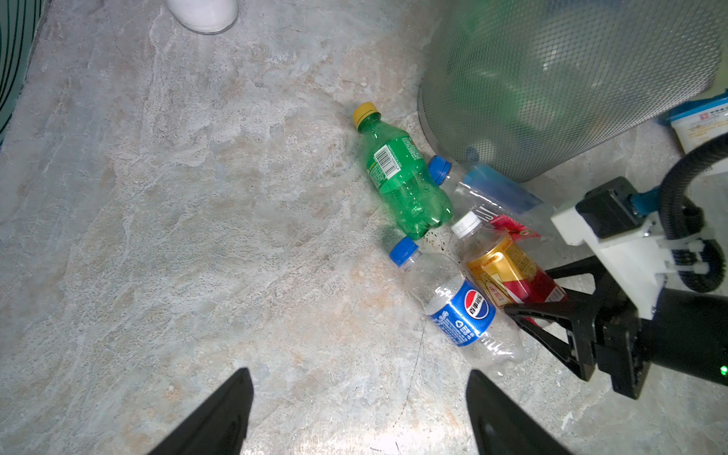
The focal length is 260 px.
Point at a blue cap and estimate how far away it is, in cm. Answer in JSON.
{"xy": [405, 248], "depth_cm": 27.1}
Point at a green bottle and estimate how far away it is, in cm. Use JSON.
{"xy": [421, 204], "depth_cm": 27.2}
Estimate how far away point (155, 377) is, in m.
0.241
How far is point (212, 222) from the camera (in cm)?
28.2
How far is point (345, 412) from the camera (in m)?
0.260
